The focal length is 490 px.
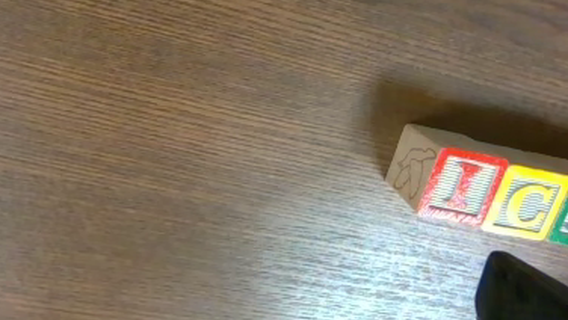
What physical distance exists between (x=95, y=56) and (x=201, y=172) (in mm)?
67

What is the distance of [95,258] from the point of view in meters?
0.217

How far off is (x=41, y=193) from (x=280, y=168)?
0.104 meters

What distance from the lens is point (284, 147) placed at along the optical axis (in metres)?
0.217

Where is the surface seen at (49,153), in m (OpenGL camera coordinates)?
(-0.098, 0.002, -0.193)

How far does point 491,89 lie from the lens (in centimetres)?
23.0

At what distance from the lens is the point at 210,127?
0.677 ft

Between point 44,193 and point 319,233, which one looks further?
point 319,233

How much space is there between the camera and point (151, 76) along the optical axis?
192 mm

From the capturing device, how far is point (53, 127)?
7.48 inches

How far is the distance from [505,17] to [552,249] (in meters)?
0.124

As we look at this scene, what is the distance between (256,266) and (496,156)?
0.113 metres

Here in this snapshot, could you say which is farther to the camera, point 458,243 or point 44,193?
point 458,243

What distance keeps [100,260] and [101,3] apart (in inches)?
4.50

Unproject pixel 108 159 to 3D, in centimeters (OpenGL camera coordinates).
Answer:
(-7.5, 0.0, -20.1)

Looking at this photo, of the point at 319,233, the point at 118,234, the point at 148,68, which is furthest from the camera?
the point at 319,233

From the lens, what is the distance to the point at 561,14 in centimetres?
22.5

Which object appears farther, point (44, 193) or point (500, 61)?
point (500, 61)

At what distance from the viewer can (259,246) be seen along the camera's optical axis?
23.3cm

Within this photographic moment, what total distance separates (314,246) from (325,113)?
6.5 centimetres

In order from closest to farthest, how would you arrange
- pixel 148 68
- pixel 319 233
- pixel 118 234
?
pixel 148 68 < pixel 118 234 < pixel 319 233

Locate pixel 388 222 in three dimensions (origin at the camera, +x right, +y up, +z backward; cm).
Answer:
(4.8, -2.9, -24.4)

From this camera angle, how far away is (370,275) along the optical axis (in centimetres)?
25.3
